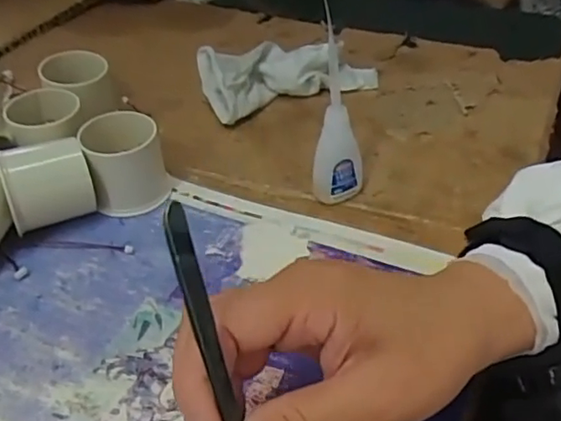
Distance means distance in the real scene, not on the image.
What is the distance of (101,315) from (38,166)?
0.102 meters

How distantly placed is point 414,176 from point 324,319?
243 millimetres

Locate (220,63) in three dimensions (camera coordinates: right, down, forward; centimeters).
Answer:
(-5.2, -12.7, 50.0)

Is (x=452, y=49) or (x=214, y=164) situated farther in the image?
(x=452, y=49)

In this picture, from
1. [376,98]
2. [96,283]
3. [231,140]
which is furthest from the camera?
[376,98]

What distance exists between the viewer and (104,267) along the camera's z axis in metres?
0.353

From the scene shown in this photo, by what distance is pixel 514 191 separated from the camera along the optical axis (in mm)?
309

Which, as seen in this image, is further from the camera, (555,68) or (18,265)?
(555,68)

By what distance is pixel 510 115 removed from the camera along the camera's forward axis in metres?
0.479

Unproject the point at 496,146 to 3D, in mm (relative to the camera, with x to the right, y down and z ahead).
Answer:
(165, -49, 445)

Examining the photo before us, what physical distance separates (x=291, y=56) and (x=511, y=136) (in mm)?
190

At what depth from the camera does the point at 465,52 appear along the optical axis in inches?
22.41

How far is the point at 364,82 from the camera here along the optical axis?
52.2 centimetres

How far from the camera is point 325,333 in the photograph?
0.648 feet

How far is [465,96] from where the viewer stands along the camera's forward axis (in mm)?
501

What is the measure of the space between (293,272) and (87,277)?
7.35 inches

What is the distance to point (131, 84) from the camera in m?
0.529

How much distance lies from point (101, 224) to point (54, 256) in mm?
36

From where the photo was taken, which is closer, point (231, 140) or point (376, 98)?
point (231, 140)

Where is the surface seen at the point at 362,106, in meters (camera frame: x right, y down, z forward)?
(0.071, -0.089, 0.499)

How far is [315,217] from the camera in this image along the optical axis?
385 millimetres

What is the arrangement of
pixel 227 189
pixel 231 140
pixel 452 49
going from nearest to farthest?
pixel 227 189, pixel 231 140, pixel 452 49

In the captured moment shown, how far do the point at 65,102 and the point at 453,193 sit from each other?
11.17 inches
